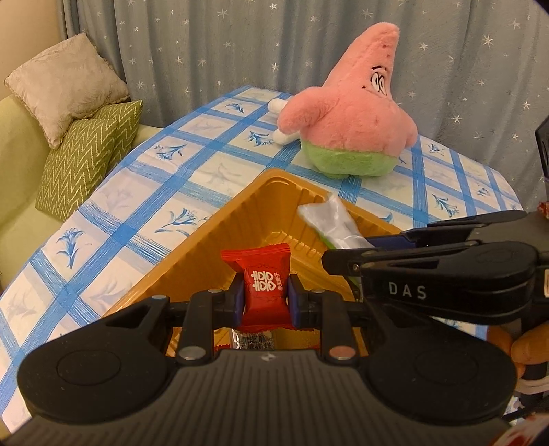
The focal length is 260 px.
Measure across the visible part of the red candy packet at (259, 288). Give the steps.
Actual size: about 5.0 cm
Opposite edges: (255, 248), (265, 331)
Size in the image = sqrt((265 - 255)^2 + (331 - 248)^2) = 84 px
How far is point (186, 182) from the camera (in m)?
0.354
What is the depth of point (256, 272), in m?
0.145
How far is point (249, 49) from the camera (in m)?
0.612
